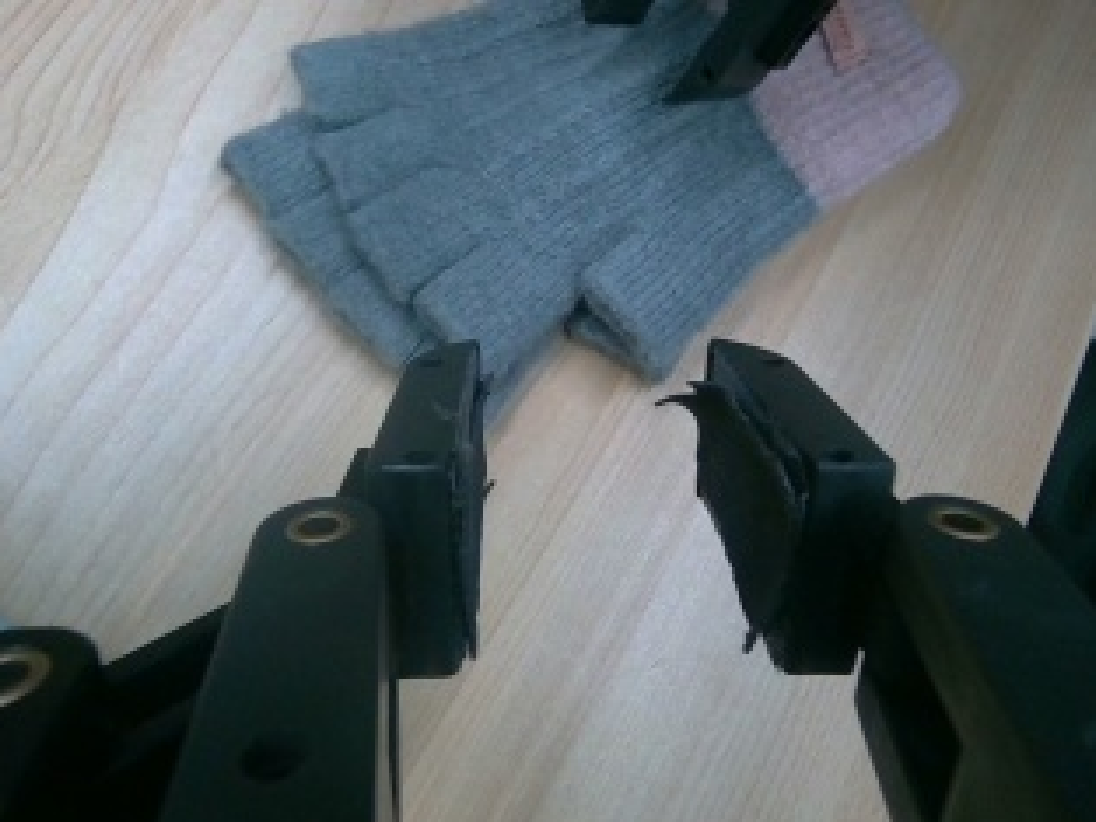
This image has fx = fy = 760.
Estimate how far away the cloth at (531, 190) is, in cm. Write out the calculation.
Physical size ≈ 15.9 cm
Endpoints: (246, 190), (856, 190)
Size in the image = 856 - 246 = 610 px
Depth = focal length × physical size / size in the image = 760 × 15.9 / 610 = 19.8 cm
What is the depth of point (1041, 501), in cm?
21.3
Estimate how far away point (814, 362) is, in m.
0.206
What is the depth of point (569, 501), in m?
0.183
